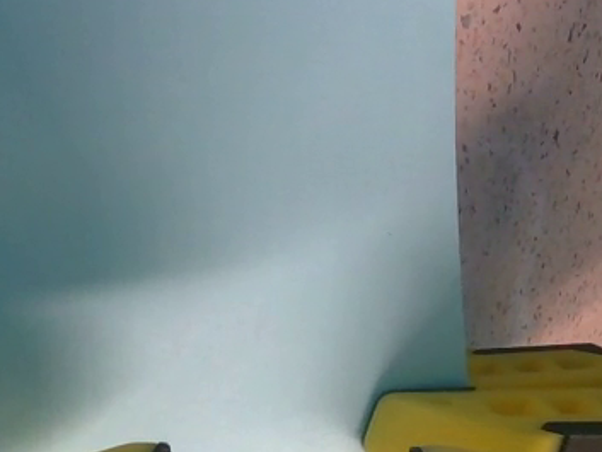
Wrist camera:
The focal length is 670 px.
1. Camera distance of point (x=167, y=125) (millimetres)?
108 mm
2. Camera distance of point (x=567, y=447) (millimetres)?
122 mm
3. Camera distance of point (x=198, y=326) (millimetres)?
122 mm
4. Camera distance of point (x=173, y=166) (millimetres)?
111 mm
5. Camera distance of point (x=106, y=200) (millimetres)?
103 mm
6. Camera distance of point (x=399, y=156) (millimetres)?
152 mm
7. How far from the camera would you say point (x=196, y=391) is (millimetres)?
125 mm
